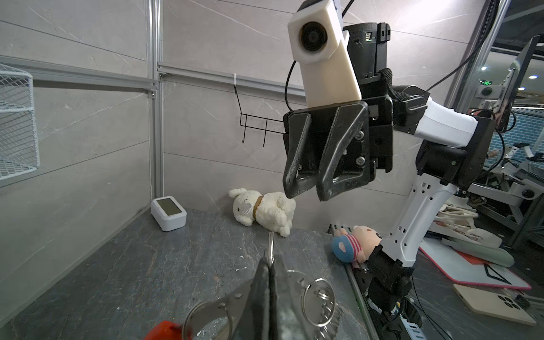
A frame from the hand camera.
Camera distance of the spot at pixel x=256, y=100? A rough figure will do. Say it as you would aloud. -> Sixty-eight centimetres.
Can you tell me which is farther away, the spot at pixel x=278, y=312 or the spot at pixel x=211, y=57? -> The spot at pixel x=211, y=57.
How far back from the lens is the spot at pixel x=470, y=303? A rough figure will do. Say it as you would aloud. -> Fifty-three centimetres.
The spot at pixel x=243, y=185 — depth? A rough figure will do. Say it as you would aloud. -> Seventy-seven centimetres.
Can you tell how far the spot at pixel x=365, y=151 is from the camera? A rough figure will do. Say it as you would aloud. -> Sixteen centimetres.
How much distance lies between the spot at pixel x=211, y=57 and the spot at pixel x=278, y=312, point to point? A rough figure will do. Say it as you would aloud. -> Seventy-three centimetres.
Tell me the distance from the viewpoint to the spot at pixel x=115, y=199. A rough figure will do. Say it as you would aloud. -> Fifty-eight centimetres.
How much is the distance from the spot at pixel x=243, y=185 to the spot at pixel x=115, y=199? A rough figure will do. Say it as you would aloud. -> Forty-one centimetres.
